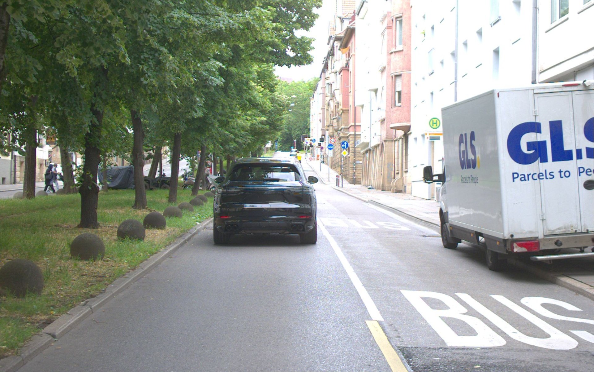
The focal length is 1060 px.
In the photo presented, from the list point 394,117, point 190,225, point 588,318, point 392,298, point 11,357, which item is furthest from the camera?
point 394,117

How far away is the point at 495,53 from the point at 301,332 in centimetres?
2588

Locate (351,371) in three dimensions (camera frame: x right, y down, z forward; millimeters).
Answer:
(439, 1465, 8263)

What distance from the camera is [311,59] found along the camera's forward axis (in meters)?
34.9

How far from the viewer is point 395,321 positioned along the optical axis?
36.5 ft

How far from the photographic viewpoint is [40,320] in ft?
31.9

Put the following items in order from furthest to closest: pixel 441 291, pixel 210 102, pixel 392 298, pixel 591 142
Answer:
pixel 210 102, pixel 591 142, pixel 441 291, pixel 392 298

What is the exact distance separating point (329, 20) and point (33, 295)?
25.6 m

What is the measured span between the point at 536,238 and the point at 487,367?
6624mm

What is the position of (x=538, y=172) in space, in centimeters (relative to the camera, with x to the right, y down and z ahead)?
(342, -14, 1489)

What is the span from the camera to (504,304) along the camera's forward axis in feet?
42.1

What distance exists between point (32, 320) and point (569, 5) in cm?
1768

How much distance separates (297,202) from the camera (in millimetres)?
19072

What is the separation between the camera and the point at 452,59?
43.9m

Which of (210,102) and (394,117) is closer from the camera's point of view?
(210,102)

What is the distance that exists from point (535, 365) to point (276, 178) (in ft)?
35.7

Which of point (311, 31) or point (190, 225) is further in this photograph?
point (311, 31)

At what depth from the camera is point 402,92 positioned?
60007 millimetres

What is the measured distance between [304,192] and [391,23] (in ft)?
170

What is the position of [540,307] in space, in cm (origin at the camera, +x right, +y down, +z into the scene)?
(294, 149, 1268)

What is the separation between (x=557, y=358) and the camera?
9147mm

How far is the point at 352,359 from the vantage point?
870cm

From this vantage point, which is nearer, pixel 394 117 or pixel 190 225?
pixel 190 225
